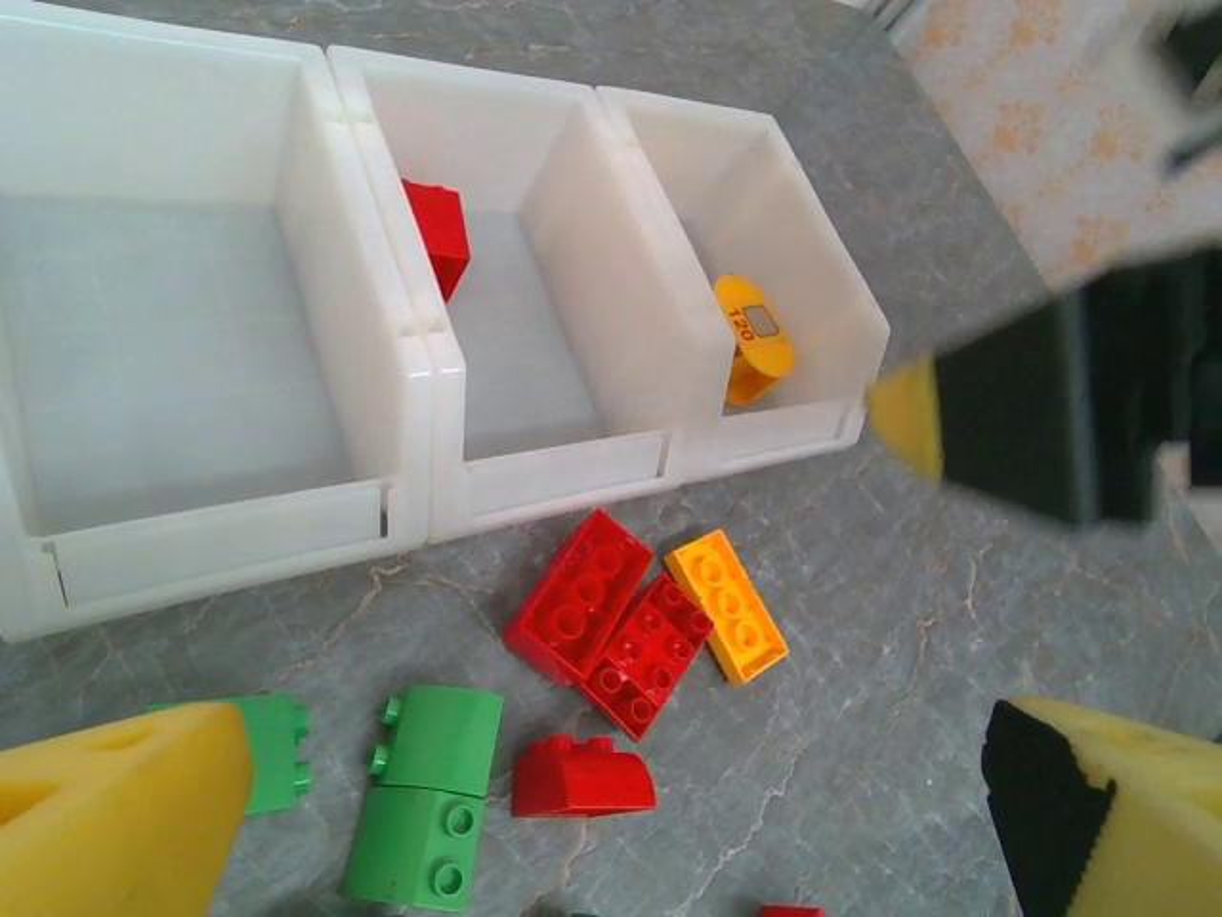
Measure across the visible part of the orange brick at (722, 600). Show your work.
True size ≈ 6.5 cm
Endpoints: (689, 542), (762, 672)
Size in the image = √((762 - 689)² + (672 - 542)²) = 149 px
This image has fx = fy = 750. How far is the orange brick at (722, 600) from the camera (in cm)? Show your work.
Depth = focal length · true size / size in the image = 750 · 6.5 / 149 = 32.7 cm
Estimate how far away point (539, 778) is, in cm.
25.0
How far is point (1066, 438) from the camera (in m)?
0.176
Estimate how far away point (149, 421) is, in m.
0.264
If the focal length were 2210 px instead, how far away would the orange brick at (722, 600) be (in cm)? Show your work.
Depth = focal length · true size / size in the image = 2210 · 6.5 / 149 = 96.4 cm
